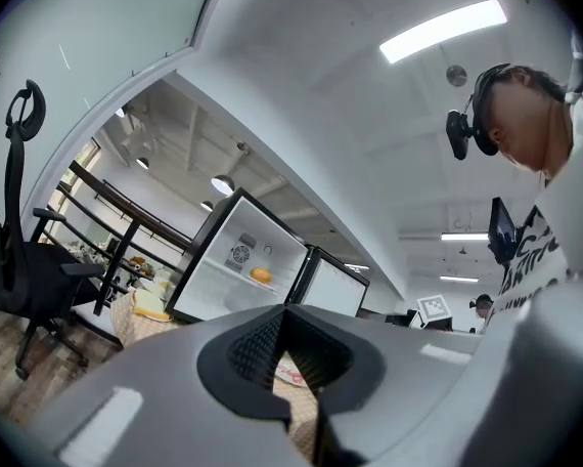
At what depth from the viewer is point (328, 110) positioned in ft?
6.645

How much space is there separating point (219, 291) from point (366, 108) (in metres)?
2.875

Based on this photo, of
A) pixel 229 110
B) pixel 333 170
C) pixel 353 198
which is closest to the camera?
pixel 229 110

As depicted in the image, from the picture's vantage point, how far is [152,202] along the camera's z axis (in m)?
4.449

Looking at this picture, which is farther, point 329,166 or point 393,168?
point 393,168

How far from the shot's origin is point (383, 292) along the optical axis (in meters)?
5.297

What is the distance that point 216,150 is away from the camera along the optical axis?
11.808 ft

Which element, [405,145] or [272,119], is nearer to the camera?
[272,119]

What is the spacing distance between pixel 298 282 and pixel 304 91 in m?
2.508

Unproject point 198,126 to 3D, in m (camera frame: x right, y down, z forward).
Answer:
(-2.264, -2.626, 2.982)

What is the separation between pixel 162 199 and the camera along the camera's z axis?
464.4 cm

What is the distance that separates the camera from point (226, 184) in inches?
106.79

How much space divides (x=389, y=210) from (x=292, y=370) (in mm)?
3910

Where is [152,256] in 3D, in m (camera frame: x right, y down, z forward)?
(-1.013, 0.172, 0.897)

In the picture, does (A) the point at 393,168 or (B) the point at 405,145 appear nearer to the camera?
(B) the point at 405,145

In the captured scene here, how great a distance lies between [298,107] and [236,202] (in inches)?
79.08

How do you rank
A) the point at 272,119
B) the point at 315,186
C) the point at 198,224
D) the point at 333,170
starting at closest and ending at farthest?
the point at 272,119, the point at 315,186, the point at 333,170, the point at 198,224

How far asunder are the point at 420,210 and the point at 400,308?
13.117 ft

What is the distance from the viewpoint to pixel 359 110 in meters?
1.895

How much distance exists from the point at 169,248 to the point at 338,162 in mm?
6501

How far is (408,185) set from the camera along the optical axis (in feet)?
8.600

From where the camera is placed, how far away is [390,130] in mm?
1959

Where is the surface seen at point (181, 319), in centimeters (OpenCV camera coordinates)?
(-34.2, 26.8, 38.5)
